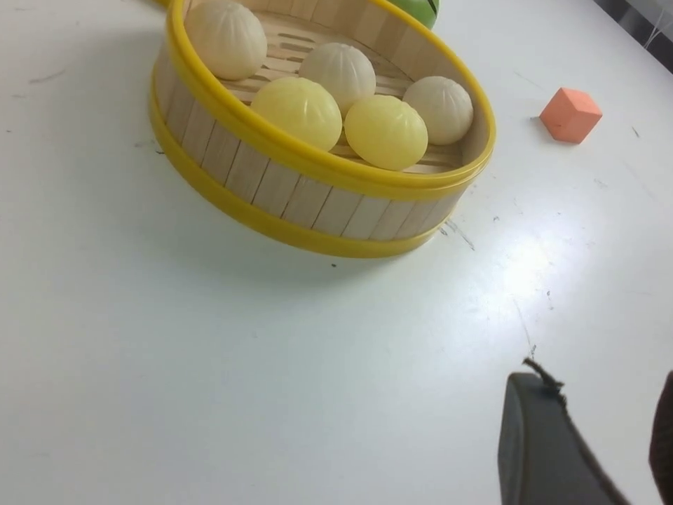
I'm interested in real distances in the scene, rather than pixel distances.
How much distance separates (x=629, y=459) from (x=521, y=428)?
32.5cm

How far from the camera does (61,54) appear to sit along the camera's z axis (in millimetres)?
406

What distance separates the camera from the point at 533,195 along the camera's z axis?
521 millimetres

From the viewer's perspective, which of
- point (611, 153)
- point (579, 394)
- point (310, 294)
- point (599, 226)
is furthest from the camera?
point (611, 153)

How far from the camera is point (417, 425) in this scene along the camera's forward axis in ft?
1.073

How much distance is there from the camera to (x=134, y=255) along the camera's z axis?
329 millimetres

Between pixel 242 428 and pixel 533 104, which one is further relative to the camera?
pixel 533 104

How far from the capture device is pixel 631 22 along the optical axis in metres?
1.182

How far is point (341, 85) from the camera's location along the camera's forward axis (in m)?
0.406

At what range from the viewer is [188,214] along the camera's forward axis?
1.184 feet

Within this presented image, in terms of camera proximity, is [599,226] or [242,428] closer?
[242,428]

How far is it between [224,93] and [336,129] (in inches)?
2.82

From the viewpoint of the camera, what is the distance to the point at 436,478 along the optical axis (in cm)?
31.1

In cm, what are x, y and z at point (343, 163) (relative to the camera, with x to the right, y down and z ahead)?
(0.4, -4.7, 33.6)

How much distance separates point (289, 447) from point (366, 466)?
0.039 m

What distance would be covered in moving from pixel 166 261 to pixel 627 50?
773 mm

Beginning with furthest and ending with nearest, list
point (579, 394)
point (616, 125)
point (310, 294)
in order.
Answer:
point (616, 125) → point (579, 394) → point (310, 294)

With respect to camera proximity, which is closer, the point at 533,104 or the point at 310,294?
the point at 310,294

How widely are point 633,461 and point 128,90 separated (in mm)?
384

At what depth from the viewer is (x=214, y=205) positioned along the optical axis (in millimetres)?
372

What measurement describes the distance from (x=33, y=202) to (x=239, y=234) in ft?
0.346

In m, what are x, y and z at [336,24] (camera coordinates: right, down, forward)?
(0.000, -0.178, 0.500)

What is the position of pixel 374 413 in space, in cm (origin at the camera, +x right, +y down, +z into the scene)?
(2.0, 8.2, 32.1)
